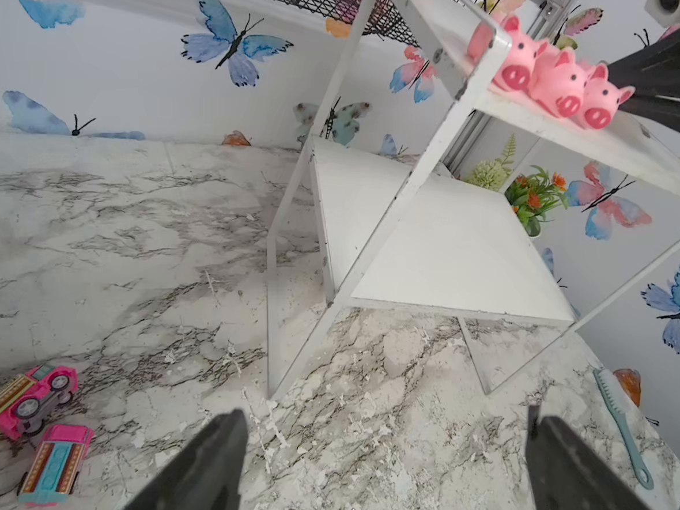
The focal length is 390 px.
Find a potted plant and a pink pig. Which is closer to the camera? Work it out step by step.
Potted plant: at (534, 195), depth ~ 61.5 cm
Pink pig: at (603, 96), depth ~ 21.5 cm
Compare the depths: 21.5 < 61.5
Closer: pink pig
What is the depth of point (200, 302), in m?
0.41
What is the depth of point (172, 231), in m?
0.45
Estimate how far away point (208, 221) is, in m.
0.48
